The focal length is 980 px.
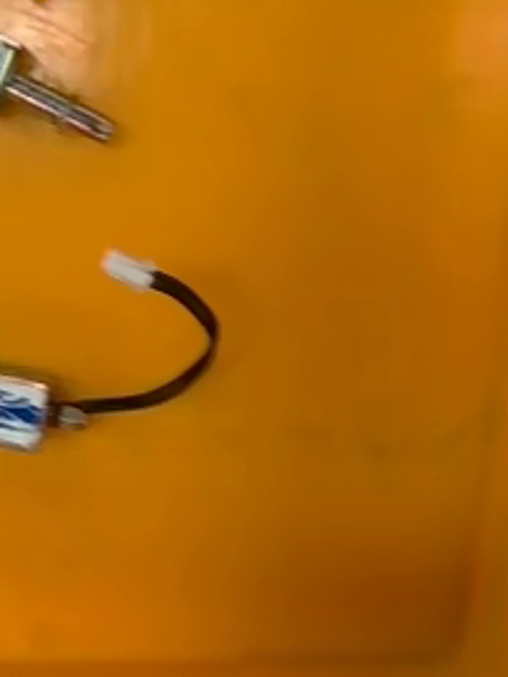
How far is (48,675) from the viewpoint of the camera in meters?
0.235

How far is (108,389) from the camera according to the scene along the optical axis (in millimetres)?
226

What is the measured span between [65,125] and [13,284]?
0.036 m

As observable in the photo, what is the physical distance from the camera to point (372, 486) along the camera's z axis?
0.788ft

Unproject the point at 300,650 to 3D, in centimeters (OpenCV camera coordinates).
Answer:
(1.2, 8.1, 24.7)

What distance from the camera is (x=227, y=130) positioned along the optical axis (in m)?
0.219

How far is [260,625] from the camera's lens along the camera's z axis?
0.244m

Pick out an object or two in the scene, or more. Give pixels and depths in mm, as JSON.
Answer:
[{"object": "bin", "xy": [354, 187], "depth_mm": 225}]

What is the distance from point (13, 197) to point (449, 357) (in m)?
0.106

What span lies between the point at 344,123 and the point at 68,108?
0.060 m

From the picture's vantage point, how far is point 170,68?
0.215 m

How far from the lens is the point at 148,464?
0.232m

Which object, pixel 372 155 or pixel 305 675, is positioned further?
pixel 305 675

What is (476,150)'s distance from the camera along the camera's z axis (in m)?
0.227

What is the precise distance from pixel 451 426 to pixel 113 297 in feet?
0.285

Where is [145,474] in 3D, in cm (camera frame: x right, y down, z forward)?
(-2.6, 3.3, 23.2)

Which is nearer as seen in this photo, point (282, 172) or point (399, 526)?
point (282, 172)
